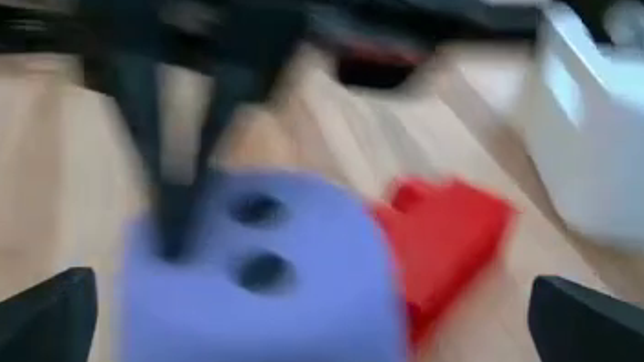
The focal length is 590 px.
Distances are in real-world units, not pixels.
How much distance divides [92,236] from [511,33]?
0.430 m

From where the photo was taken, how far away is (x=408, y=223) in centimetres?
27.1

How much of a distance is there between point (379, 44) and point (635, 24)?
1.080ft

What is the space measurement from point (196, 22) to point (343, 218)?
0.077 meters

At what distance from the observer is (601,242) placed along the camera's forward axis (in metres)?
0.330

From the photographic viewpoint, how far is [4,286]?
0.832 feet

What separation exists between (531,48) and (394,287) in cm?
45.8

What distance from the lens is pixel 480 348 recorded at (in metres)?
0.259

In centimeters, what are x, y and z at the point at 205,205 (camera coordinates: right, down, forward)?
(-3.6, 0.8, 17.9)

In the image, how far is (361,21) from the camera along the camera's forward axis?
0.664 ft

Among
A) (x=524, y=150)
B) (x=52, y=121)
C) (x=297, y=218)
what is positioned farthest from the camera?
(x=524, y=150)

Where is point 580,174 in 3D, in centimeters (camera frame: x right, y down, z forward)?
(13.5, -0.3, 32.8)

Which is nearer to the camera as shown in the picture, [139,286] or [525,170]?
[139,286]

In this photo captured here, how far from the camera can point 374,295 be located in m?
0.160

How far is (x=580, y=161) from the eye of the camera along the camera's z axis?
0.327 meters

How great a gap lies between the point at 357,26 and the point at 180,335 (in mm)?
116

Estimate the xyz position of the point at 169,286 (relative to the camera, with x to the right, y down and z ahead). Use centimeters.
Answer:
(-4.1, 2.8, 15.5)

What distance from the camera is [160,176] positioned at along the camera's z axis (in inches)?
6.32

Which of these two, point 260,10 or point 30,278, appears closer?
point 260,10

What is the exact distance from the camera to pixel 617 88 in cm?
30.0

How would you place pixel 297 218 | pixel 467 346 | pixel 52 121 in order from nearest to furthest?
pixel 297 218 → pixel 467 346 → pixel 52 121

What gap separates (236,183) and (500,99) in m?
0.330
